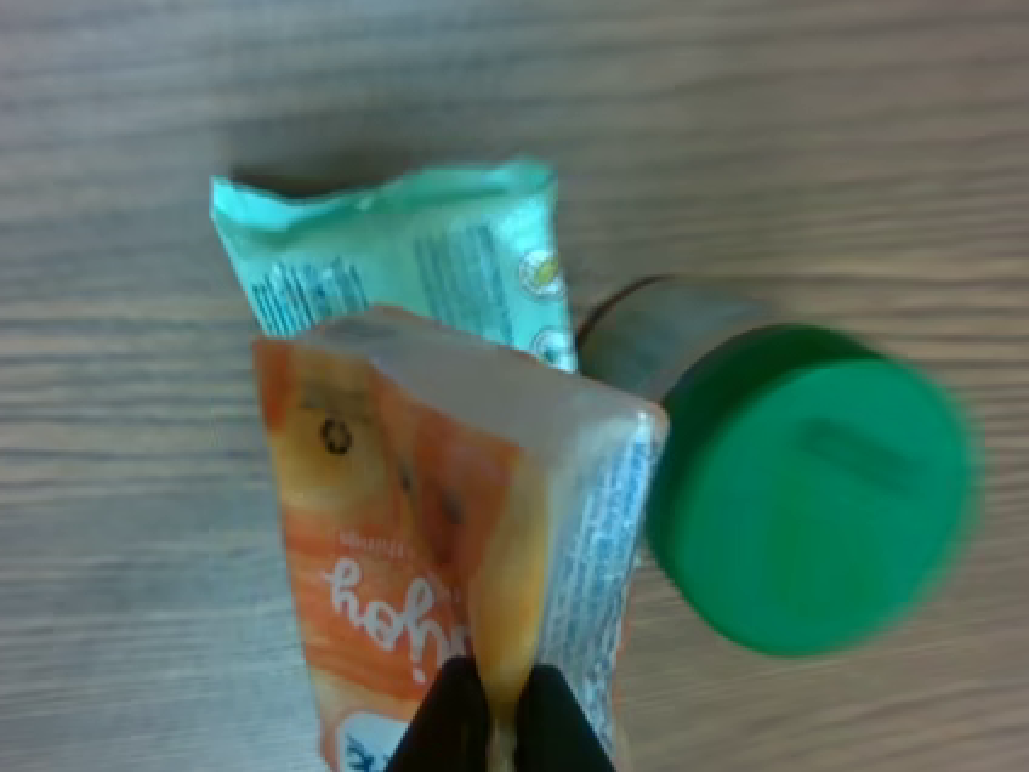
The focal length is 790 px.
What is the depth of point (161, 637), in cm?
22.6
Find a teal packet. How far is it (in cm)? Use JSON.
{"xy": [430, 243], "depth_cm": 17.3}
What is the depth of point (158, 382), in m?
0.201
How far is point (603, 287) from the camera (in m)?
0.216
